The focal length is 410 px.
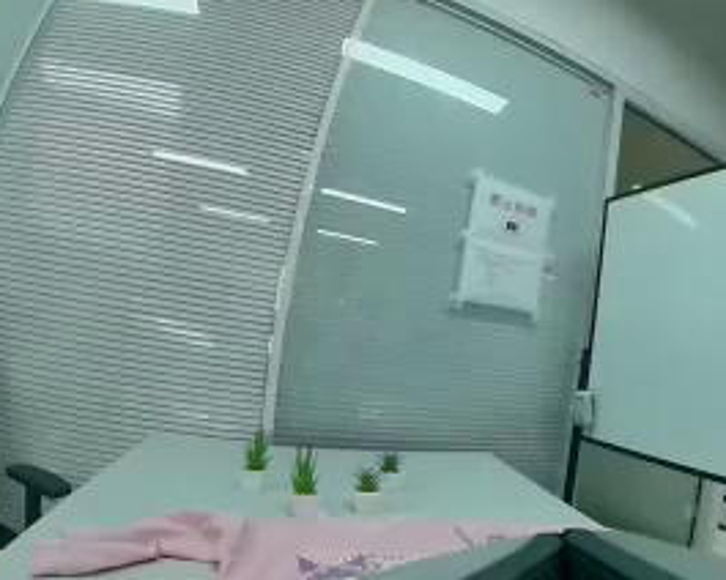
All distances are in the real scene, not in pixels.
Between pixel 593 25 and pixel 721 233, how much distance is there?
1.32 metres

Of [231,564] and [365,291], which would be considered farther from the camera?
[365,291]

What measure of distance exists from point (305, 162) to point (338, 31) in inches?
19.52

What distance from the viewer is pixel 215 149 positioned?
52.37 inches

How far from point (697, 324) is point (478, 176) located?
89.6 cm

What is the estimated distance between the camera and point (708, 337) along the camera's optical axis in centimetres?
80.7

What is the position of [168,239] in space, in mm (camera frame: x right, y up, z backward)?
(-573, 150, -1296)

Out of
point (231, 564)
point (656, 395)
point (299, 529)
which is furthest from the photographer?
point (656, 395)

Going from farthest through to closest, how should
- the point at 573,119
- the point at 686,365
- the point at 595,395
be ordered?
the point at 573,119
the point at 595,395
the point at 686,365

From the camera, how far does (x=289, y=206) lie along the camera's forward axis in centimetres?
134.3

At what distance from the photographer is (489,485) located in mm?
940

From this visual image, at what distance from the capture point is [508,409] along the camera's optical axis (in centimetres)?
137.6

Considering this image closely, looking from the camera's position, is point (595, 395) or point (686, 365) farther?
point (595, 395)

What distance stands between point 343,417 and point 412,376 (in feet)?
0.83

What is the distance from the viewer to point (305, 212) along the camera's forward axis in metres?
1.34

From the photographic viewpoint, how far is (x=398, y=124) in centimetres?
141.0

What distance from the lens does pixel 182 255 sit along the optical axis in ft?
4.25

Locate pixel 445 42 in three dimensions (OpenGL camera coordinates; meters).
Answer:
(0.238, 0.930, -1.457)

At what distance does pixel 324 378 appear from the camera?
131.9 cm

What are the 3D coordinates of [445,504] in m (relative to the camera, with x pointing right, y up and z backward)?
(0.146, -0.455, -0.810)

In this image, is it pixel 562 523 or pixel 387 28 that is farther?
pixel 387 28

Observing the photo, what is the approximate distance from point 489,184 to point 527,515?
1100 mm

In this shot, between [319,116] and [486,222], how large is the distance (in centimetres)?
65.2
